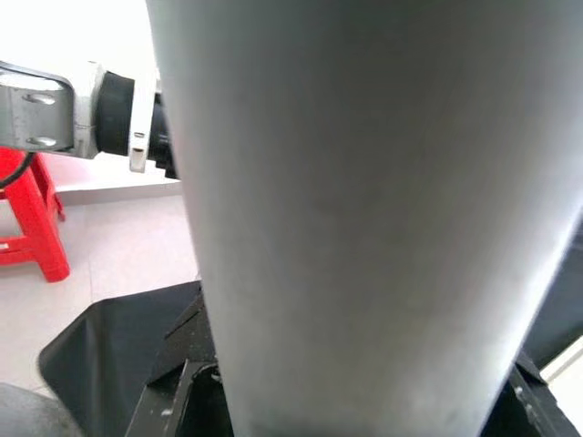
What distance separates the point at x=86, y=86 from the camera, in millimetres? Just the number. 197
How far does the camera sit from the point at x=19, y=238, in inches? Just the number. 32.5
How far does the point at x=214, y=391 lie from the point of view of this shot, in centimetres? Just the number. 6.4
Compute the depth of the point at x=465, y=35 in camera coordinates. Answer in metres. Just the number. 0.036
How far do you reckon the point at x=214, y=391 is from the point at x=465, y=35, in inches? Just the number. 2.5
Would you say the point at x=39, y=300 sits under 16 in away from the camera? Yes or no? no
